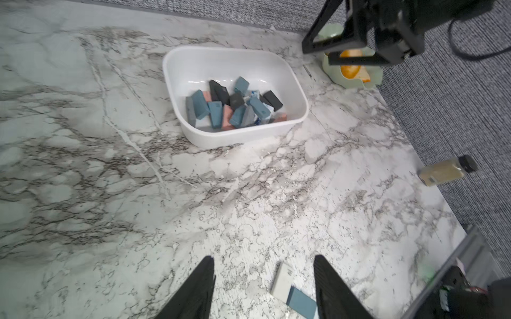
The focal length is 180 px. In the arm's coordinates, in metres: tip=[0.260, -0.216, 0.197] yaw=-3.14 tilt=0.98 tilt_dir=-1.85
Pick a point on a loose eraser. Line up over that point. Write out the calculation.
Loose eraser: at (293, 288)
Where the gripper would land: (210, 258)
Gap right in the image ≈ 0.124 m
Gap up in the image ≈ -0.038 m
Image right, in the arm's axes = (cos(yaw), sin(yaw)) = (cos(-3.14), sin(-3.14)) = (-1.000, -0.002)
Image up, in the arm's axes = (-sin(yaw), cos(yaw)) = (0.002, -1.000)
Move = gap right × image right + gap up × image up = 0.124 × (-1.000, -0.002) + (-0.038) × (0.002, -1.000) = (-0.124, 0.038) m
Goal = tip + move = (0.260, -0.216) + (-0.124, 0.038) = (0.136, -0.178) m
Distance to move = √((-0.124)² + 0.038²) = 0.130 m
Lined up already (within 0.02 m)? 0.130 ≥ 0.02, so no
